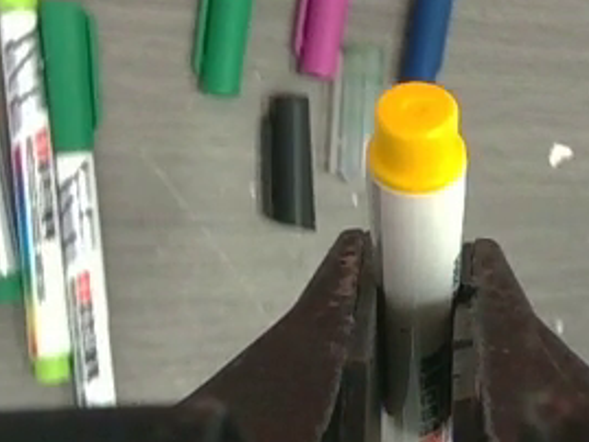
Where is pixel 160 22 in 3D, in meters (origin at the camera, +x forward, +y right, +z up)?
(0.280, -0.038, 0.058)

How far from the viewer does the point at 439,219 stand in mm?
105

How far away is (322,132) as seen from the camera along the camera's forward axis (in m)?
0.30

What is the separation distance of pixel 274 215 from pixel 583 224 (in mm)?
122

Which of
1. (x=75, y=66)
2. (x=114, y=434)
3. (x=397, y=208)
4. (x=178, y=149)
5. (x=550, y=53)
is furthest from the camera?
(x=550, y=53)

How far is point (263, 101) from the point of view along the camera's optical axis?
0.29m

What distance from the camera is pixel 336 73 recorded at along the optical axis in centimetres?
29.7

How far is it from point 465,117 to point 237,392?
0.799 ft

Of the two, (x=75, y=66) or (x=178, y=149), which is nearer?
(x=75, y=66)

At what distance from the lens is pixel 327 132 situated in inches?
11.83

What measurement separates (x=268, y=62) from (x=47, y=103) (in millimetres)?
67

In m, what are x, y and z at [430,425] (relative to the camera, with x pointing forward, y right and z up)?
(0.137, 0.020, -0.029)

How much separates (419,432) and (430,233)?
0.143ft

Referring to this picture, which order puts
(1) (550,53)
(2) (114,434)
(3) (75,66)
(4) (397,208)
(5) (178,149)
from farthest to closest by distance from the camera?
(1) (550,53)
(5) (178,149)
(3) (75,66)
(4) (397,208)
(2) (114,434)

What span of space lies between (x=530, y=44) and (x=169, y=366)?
0.536ft

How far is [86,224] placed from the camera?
26.7cm

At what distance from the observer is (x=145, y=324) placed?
28.5cm

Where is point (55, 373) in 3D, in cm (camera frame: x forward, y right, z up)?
(27.0, -6.3, -4.0)

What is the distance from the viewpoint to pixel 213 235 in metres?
0.29

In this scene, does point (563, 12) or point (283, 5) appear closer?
point (283, 5)

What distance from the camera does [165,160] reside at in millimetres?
283

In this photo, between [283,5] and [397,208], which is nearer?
[397,208]

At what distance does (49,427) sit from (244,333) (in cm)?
26.0
